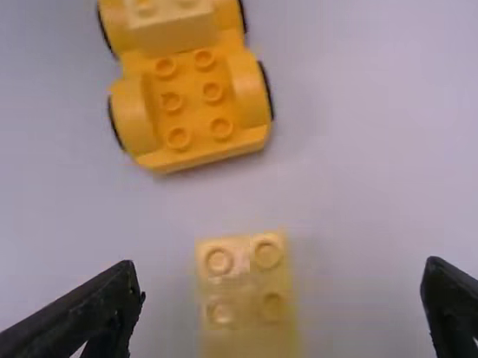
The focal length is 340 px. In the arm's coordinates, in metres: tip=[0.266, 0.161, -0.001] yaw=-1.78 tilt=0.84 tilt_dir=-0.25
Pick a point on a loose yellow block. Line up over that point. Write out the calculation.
Loose yellow block: pixel (249, 296)
Spot straight below the gripper: (278, 280)
Gap right in the image ≈ -0.009 m
Gap up in the image ≈ -0.005 m
Image right, in the arm's axes = (cos(yaw), sin(yaw)) = (cos(-1.78), sin(-1.78)) = (-0.208, -0.978)
Image up, in the arm's axes = (-sin(yaw), cos(yaw)) = (0.978, -0.208)
Move = gap right × image right + gap up × image up = -0.009 × (-0.208, -0.978) + (-0.005) × (0.978, -0.208) = (-0.003, 0.010) m
New position = tip + move = (0.266, 0.161) + (-0.003, 0.010) = (0.263, 0.171) m
Length of the move = √((-0.003)² + 0.010²) = 0.010 m
Lined up already (within 0.02 m)? 0.010 < 0.02, so yes
